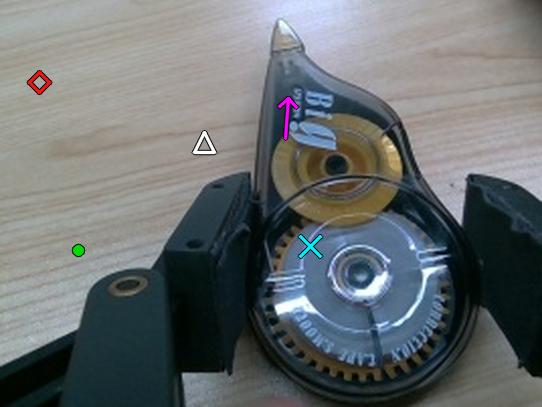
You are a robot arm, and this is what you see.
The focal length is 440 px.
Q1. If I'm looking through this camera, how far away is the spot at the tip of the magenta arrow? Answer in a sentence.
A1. Its depth is about 9.8 centimeters.

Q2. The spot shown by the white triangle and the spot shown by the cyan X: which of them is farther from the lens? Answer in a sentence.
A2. The spot shown by the white triangle is the more distant one.

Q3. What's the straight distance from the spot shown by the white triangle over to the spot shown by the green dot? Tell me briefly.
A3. roughly 4.3 centimeters

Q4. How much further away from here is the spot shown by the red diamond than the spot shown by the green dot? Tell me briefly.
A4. About 2.7 centimeters further away.

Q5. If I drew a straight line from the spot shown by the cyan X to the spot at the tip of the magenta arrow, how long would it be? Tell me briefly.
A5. roughly 3.5 centimeters

